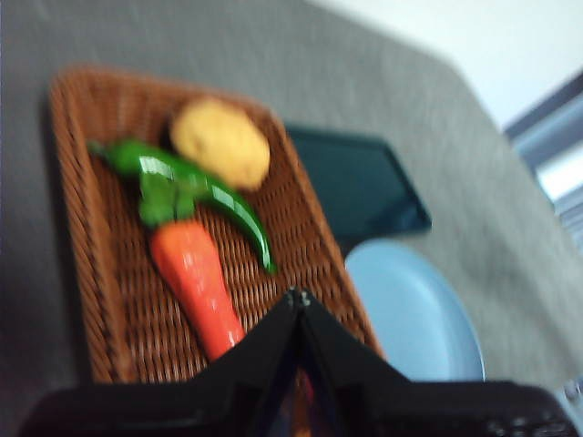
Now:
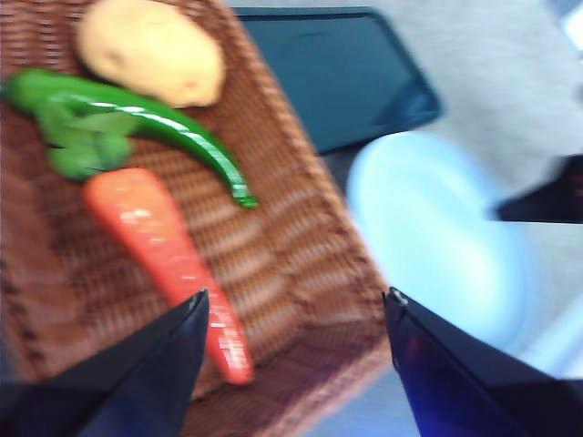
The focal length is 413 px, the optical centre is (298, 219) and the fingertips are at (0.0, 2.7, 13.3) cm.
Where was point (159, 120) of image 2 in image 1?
[219, 192]
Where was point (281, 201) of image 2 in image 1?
[301, 270]
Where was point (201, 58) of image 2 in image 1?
[258, 154]
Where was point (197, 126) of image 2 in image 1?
[244, 203]
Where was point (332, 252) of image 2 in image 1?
[340, 315]
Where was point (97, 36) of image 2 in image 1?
[189, 128]
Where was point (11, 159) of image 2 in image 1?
[102, 205]
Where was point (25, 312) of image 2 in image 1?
[109, 316]
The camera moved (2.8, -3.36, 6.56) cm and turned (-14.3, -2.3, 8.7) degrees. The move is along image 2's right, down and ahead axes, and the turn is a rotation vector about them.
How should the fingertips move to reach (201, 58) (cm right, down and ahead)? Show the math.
Same point in image 1: (258, 154)
Lens distortion: small
With the camera's turn undone = (258, 154) rotated by (14.3, 2.3, -8.7) degrees = (254, 49)
Shift in x = 254 - 201 = 53 px
Pixels from centre = 254 - 298 = -44 px
Depth = (focal length * move right - pixels from centre * move ahead) / shift = (413 * 2.8 - (-44) * 6.56) / 53 = (1156.4 - (-288.64)) / 53 = 1445.04 / 53 = 27.3 cm
Right of the camera = (x - centre x) * depth / focal length = (201 - 298) * 27.3 / 413 = -6.4 cm
Down from the camera = (y - centre y) * depth / focal length = (58 - 219) * 27.3 / 413 = -10.6 cm
Offset = (right, down, depth) - fingertips = (-6.4, -10.6, 27.3) - (0.0, 2.7, 13.3) = (-6.4, -13.3, 14.0) cm
Would the fingertips close on that exact spot? no
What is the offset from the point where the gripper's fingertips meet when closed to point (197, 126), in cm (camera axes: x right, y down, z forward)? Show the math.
Same point in image 1: (244, 203)
Lens distortion: small
With the camera's turn undone = (244, 203) rotated by (14.3, 2.3, -8.7) degrees = (249, 105)
Shift in x = 249 - 197 = 52 px
Pixels from centre = 249 - 298 = -49 px
Depth = (focal length * move right - pixels from centre * move ahead) / shift = (413 * 2.8 - (-49) * 6.56) / 52 = (1156.4 - (-321.44)) / 52 = 1477.84 / 52 = 28.4 cm
Right of the camera = (x - centre x) * depth / focal length = (197 - 298) * 28.4 / 413 = -6.9 cm
Down from the camera = (y - centre y) * depth / focal length = (126 - 219) * 28.4 / 413 = -6.4 cm
Offset = (right, down, depth) - fingertips = (-6.9, -6.4, 28.4) - (0.0, 2.7, 13.3) = (-6.9, -9.1, 15.1) cm
Would the fingertips close on that exact spot? no
